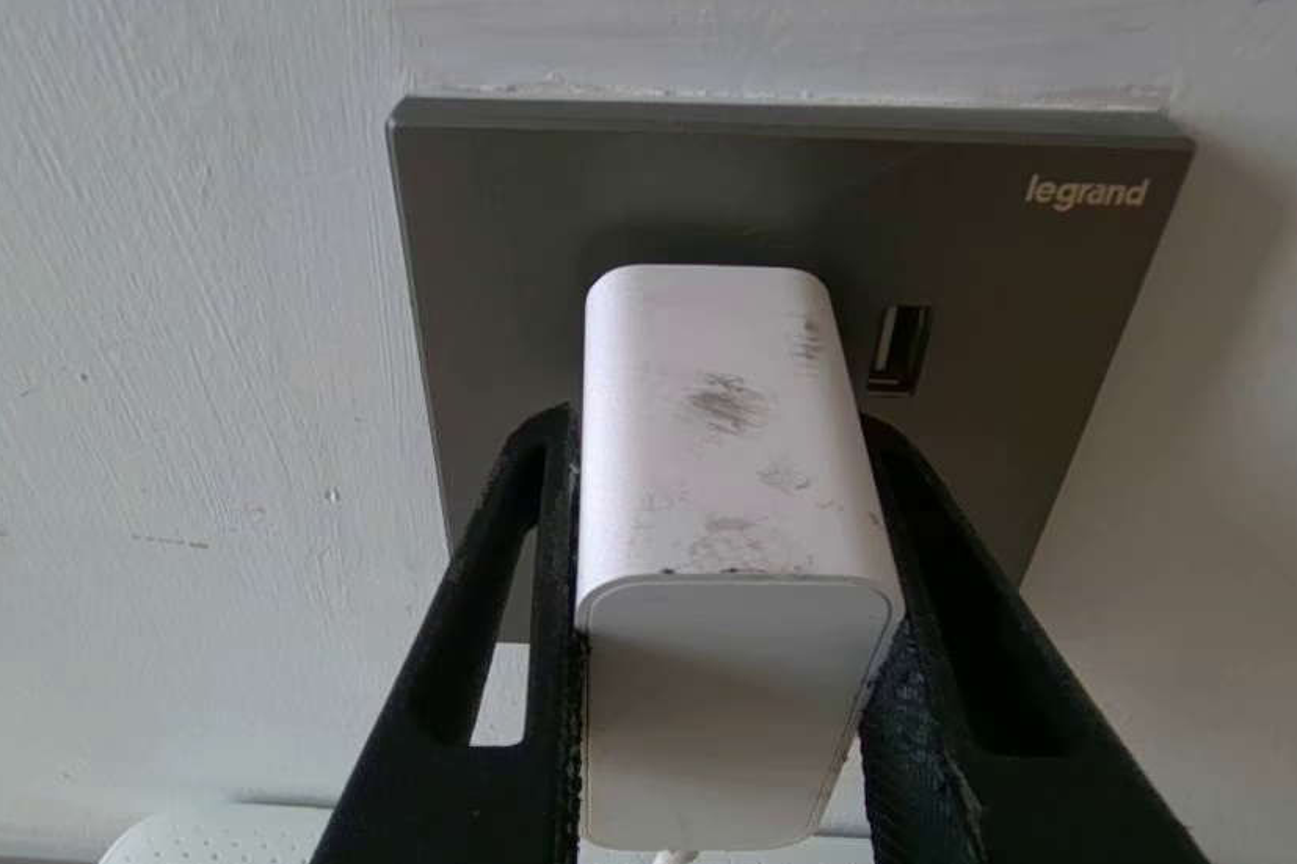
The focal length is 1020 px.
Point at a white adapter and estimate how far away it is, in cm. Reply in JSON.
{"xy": [739, 596], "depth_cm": 8.9}
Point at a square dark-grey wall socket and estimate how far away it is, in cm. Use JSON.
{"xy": [970, 217], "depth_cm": 10.8}
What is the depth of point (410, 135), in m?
0.105
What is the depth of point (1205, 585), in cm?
15.6
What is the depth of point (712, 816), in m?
0.119
